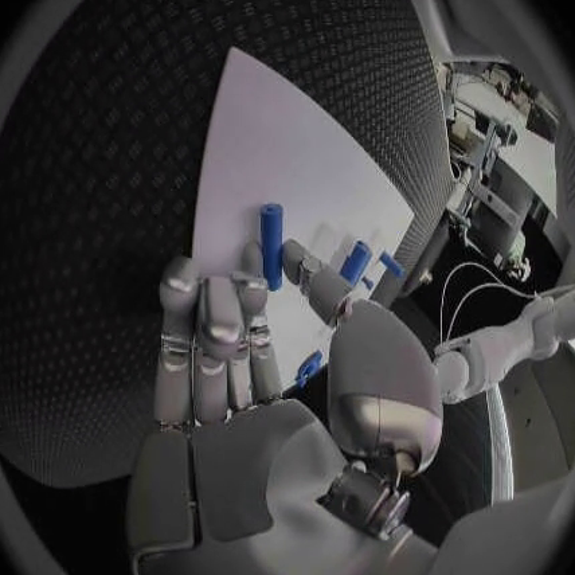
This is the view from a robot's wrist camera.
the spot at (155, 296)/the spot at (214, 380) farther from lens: the spot at (155, 296)
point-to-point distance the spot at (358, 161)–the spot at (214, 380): 175 mm
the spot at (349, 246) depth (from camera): 209 mm
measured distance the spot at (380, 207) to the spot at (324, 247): 100 mm
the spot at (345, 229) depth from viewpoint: 185 mm
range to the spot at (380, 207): 206 mm
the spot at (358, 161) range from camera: 143 mm
